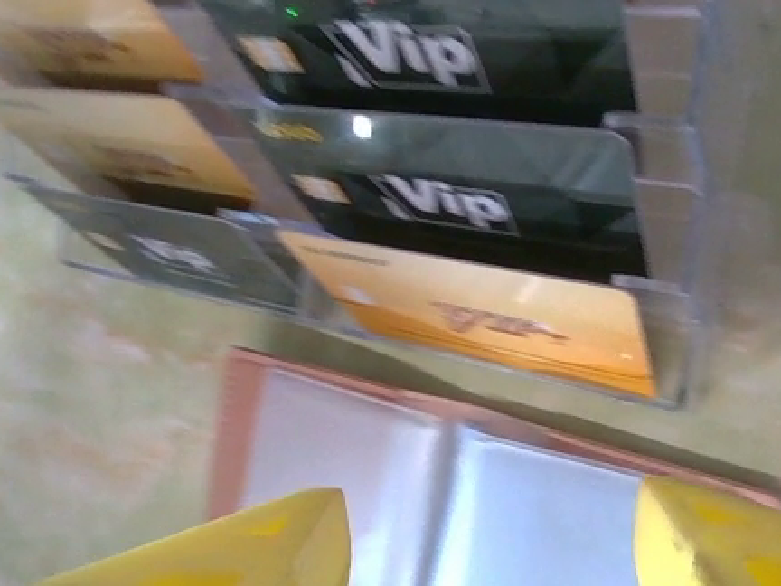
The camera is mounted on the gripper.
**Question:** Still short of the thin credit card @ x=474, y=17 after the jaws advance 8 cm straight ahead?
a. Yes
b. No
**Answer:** b. No

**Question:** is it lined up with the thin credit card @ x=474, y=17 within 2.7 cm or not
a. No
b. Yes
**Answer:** a. No

